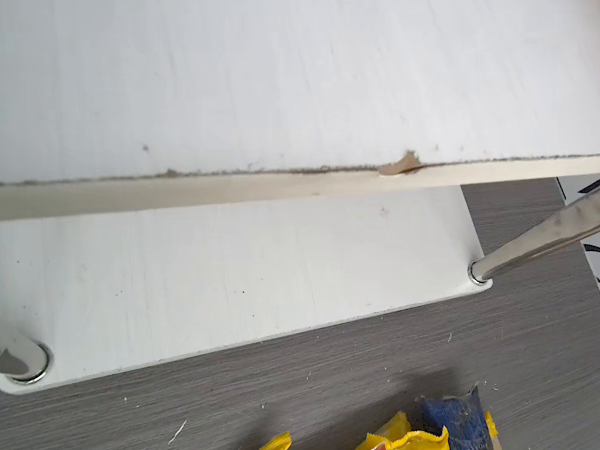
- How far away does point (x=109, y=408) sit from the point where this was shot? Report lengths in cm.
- Approximately 38.0 cm.
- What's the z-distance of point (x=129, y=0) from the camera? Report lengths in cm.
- 12.3 cm from the camera.
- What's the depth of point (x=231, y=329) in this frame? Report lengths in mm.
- Estimated at 376 mm.
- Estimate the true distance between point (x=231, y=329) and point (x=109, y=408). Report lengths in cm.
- Roughly 13.3 cm.
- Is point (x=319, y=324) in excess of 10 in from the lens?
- Yes.
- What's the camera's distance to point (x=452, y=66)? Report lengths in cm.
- Somewhere near 15.7 cm.
